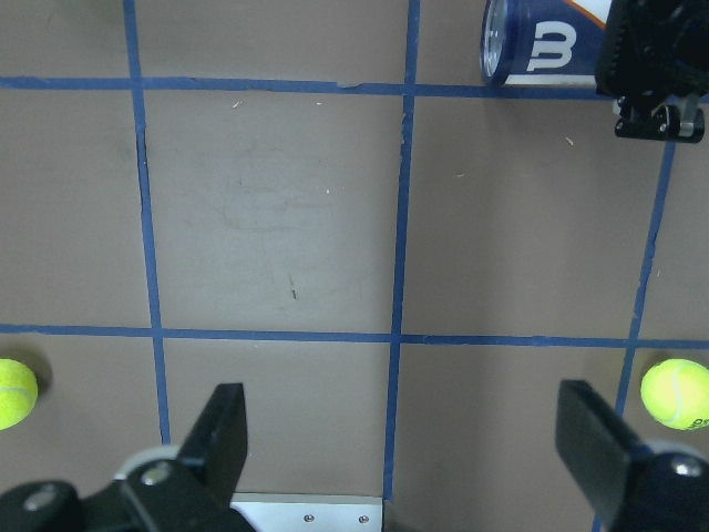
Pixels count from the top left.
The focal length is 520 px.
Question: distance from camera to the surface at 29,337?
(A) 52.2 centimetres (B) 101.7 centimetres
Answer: (A)

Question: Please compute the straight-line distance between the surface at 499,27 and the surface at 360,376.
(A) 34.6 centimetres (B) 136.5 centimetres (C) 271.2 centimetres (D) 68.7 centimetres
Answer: (A)

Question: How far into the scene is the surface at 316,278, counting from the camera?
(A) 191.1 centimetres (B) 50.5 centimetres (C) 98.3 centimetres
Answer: (B)

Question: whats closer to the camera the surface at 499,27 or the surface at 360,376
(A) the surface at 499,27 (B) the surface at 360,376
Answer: (A)

